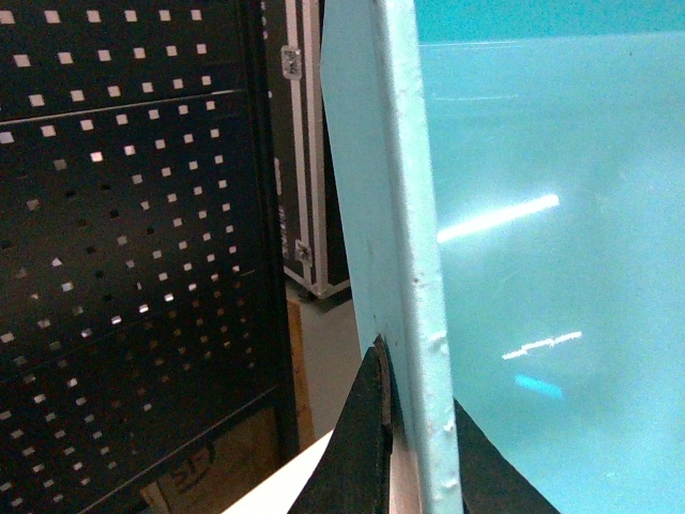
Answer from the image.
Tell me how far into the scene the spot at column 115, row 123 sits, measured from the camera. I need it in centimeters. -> 50.4cm
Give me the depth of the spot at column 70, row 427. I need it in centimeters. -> 61.1cm
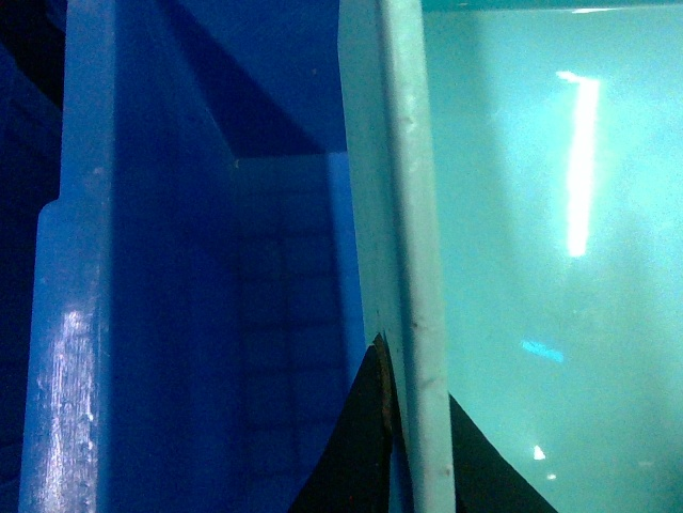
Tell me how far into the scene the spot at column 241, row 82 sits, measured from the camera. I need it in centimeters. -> 23.0cm
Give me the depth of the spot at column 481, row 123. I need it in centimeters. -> 15.7cm
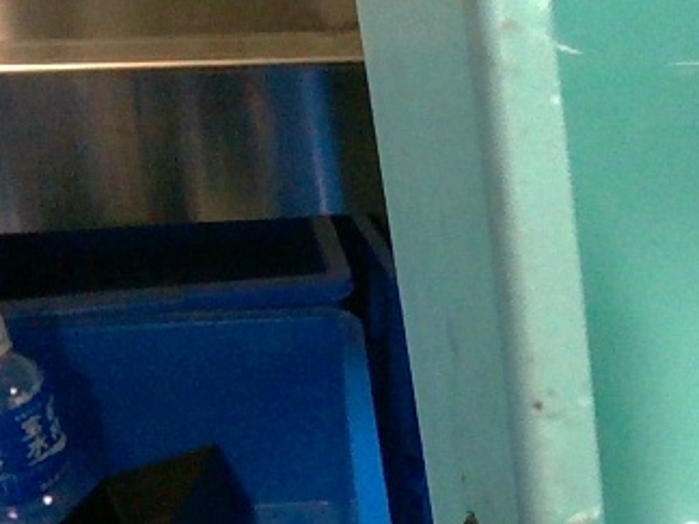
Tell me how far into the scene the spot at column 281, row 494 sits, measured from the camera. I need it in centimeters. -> 63.0cm
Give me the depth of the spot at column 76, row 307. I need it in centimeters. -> 58.5cm
